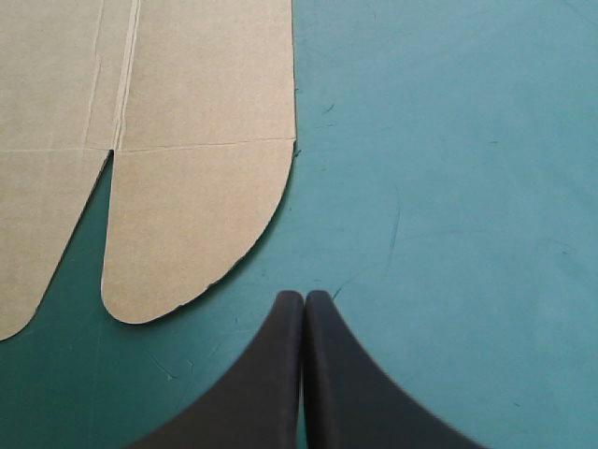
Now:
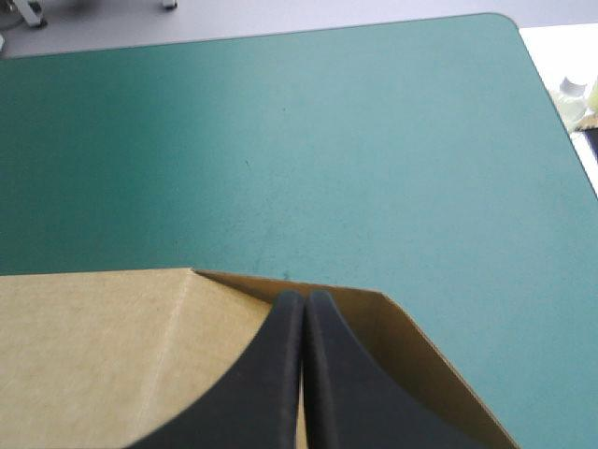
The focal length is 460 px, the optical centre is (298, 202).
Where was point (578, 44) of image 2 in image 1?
out of view
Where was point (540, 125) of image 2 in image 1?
out of view
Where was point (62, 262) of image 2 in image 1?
out of view
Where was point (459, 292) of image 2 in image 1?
out of view
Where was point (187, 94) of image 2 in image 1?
out of view
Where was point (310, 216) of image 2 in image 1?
out of view
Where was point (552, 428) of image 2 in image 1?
out of view
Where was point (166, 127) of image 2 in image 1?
out of view
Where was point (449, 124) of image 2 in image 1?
out of view
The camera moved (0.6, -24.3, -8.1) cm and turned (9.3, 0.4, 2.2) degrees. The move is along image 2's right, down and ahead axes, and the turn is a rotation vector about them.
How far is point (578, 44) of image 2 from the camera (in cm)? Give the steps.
Match in image 1: out of view, so can't triangulate
Depth by eye ≈ 66.0 cm
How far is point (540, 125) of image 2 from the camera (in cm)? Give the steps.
Match in image 1: out of view, so can't triangulate
Depth by eye ≈ 51.8 cm
